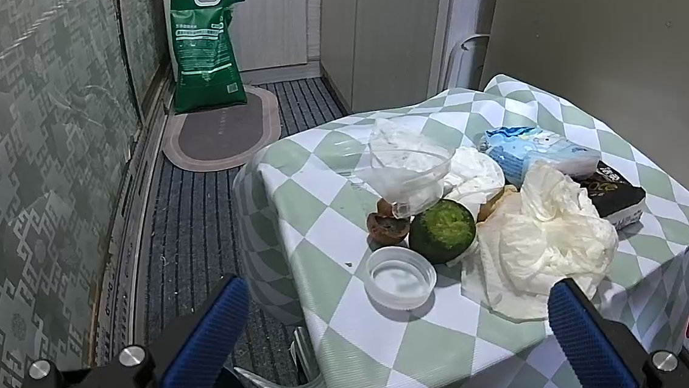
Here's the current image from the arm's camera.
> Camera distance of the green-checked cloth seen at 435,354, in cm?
13.0 cm from the camera.
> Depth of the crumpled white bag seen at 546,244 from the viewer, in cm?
It's 16.1 cm away.
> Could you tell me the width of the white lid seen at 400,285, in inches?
1.3 in or so.
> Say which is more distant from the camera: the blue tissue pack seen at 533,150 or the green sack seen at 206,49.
The green sack is deeper.
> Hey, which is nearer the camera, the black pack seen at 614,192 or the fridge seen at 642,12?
Closer: the black pack
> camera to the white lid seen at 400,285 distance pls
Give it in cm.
The camera is 16.1 cm from the white lid seen at 400,285.
